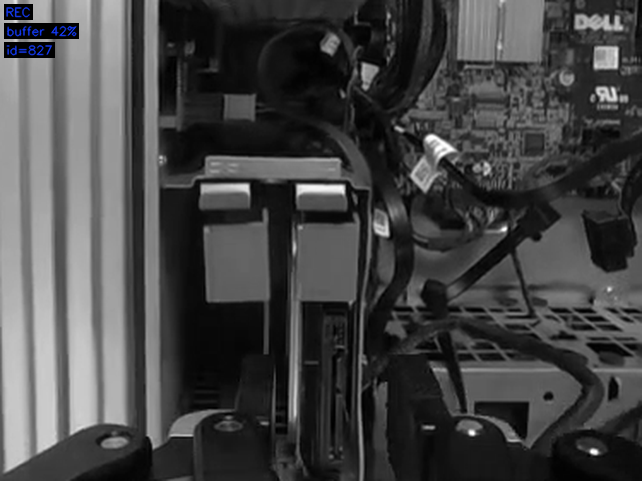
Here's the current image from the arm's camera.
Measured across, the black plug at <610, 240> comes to 12 millimeters.
